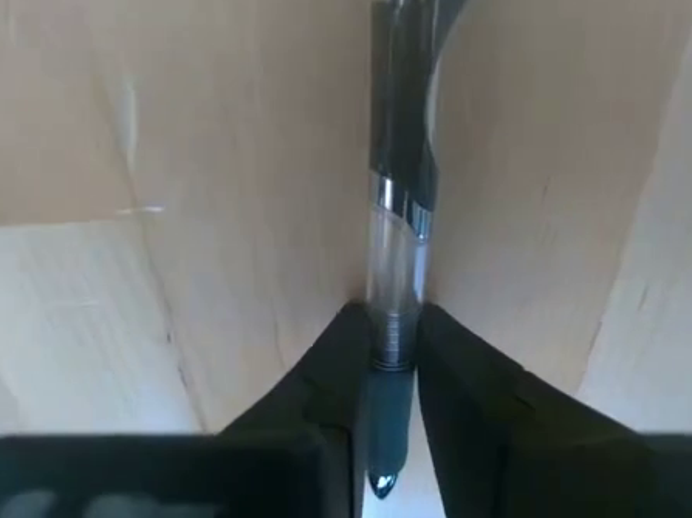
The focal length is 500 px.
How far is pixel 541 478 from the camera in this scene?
0.049 meters

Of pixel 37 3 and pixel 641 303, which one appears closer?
pixel 37 3

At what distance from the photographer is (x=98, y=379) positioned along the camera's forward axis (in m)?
0.114

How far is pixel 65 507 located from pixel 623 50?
0.286 feet

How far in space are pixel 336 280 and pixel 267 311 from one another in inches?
0.64

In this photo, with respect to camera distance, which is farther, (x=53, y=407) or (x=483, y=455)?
(x=53, y=407)

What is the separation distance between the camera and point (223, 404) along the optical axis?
11.8 cm

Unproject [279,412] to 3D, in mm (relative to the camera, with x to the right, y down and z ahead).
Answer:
(-8, 19, 62)

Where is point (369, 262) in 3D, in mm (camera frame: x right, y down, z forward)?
(4, 1, 94)

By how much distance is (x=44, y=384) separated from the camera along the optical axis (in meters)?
0.115

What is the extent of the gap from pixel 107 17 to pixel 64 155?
0.025 metres

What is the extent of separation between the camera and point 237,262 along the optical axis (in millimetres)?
95

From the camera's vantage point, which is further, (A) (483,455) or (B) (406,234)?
(B) (406,234)

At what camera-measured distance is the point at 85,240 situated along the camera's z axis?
0.305ft

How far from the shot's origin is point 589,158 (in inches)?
3.30

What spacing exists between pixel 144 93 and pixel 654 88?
0.079m

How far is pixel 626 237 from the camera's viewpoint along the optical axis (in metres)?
0.092
